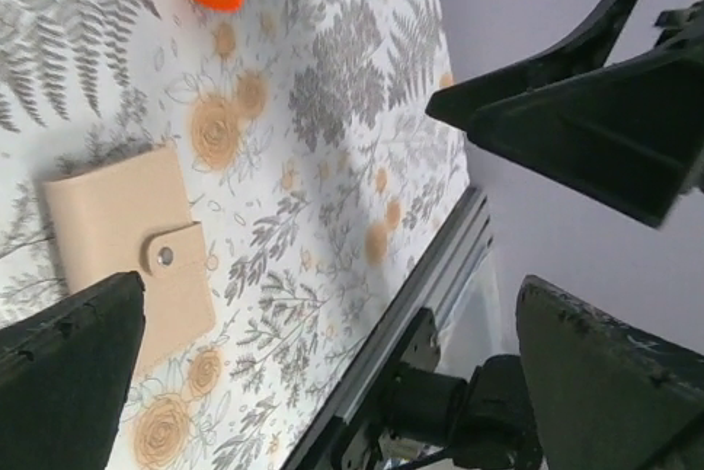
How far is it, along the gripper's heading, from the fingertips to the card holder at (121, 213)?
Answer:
10.8 cm
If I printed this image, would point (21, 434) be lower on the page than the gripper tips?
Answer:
yes
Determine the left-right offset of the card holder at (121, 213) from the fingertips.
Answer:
9.8 cm to the left
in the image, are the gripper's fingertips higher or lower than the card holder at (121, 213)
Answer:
lower
